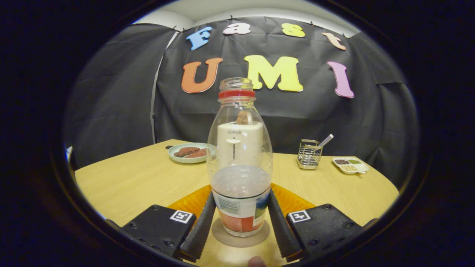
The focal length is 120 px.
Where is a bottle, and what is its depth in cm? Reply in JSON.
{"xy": [239, 163], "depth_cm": 9.3}
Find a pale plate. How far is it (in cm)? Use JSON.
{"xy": [202, 145], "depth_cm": 53.9}
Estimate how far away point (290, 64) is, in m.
0.538
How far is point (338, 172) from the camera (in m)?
0.289
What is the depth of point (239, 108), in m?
0.097
